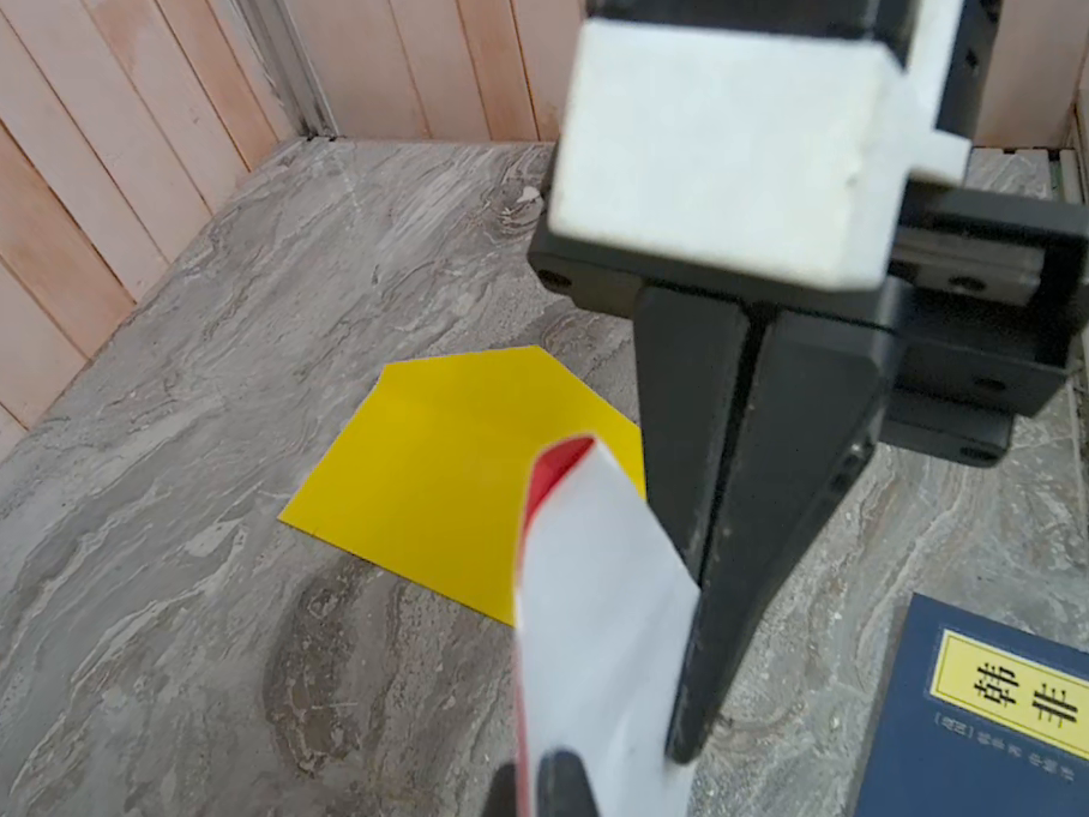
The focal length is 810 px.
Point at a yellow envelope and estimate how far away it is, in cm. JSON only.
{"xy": [410, 493], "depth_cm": 50.8}
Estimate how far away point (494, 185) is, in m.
0.715
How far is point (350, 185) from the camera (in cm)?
76.5
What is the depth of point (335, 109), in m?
0.900
